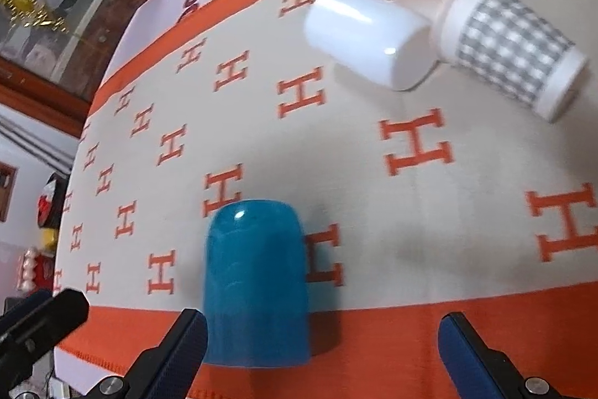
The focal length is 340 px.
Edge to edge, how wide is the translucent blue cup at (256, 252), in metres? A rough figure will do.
It's about 0.07 m across.

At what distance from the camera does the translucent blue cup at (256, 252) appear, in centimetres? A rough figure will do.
21 cm, roughly.

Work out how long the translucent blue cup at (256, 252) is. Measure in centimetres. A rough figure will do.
It comes to about 11 cm.

